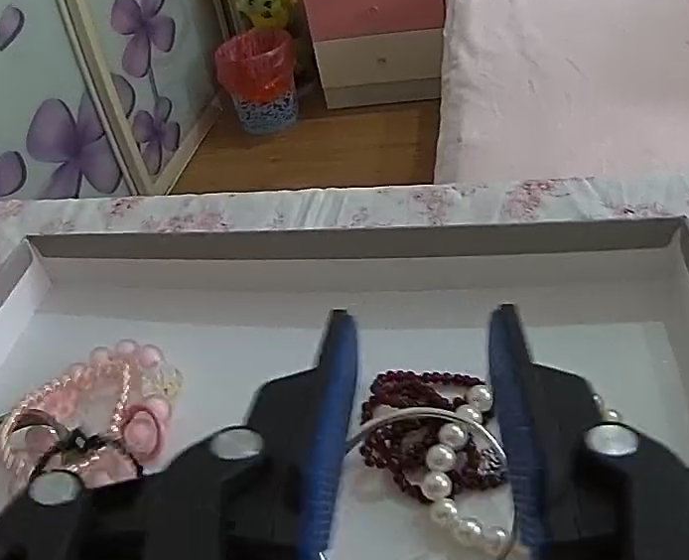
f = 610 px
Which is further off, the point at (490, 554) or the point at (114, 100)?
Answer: the point at (114, 100)
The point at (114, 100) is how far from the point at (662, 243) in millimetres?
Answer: approx. 1576 millimeters
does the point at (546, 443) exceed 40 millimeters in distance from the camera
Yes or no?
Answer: yes
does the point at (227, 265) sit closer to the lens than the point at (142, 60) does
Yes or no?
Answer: yes
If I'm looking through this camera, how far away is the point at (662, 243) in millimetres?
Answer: approx. 225 millimeters
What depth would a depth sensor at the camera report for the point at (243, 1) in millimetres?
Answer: approx. 1916 millimeters
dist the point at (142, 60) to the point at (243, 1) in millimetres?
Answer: approx. 469 millimeters
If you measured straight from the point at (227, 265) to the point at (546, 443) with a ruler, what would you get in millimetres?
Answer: approx. 217 millimeters
